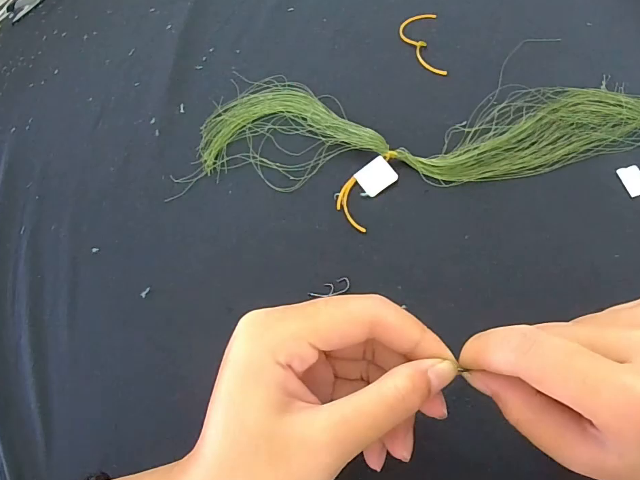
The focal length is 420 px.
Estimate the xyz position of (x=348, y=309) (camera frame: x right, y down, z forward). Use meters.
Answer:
(0.009, 0.022, 0.134)

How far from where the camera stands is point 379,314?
0.137m

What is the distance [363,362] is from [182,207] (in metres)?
0.165

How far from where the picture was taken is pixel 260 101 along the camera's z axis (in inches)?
11.20

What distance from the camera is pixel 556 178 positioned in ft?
0.713

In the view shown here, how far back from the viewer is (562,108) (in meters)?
0.235

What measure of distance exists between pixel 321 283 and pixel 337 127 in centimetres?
10.0

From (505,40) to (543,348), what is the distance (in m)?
0.263

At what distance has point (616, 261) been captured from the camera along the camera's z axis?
18.9 cm

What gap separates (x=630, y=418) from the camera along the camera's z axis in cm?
8.2

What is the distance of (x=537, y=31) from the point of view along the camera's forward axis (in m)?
0.275

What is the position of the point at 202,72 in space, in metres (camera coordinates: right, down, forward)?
(-0.105, -0.136, 0.318)

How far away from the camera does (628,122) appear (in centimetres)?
22.1

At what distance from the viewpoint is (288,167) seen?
25.4 centimetres

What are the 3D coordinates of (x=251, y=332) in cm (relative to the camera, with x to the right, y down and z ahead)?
(-2.3, 2.9, 13.1)

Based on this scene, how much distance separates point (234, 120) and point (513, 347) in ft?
0.777
